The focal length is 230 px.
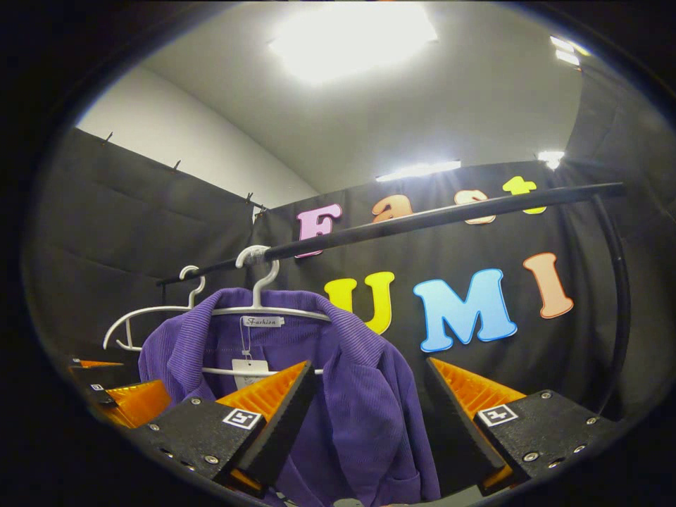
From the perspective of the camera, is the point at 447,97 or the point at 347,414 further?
the point at 447,97

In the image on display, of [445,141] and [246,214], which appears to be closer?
[246,214]

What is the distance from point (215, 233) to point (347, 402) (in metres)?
1.284

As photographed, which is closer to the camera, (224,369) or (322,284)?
(224,369)

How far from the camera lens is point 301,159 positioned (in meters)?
2.698

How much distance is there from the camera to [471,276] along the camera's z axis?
0.747 metres

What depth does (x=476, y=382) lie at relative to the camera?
0.087m

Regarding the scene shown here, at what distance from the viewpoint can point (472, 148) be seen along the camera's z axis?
214.0 cm

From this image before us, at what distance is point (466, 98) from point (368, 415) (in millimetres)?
2656

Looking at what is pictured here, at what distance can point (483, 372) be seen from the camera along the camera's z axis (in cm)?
56.3

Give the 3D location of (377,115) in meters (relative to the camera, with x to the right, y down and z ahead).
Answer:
(0.353, -1.631, 1.925)

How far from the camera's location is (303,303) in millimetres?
291

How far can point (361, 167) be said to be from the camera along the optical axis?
9.182ft

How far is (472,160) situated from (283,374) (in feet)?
10.446

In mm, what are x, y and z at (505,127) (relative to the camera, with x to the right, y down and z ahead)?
(1838, -1688, 1659)

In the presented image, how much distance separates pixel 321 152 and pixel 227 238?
1.882m

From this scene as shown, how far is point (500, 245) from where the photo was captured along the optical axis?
2.419 feet
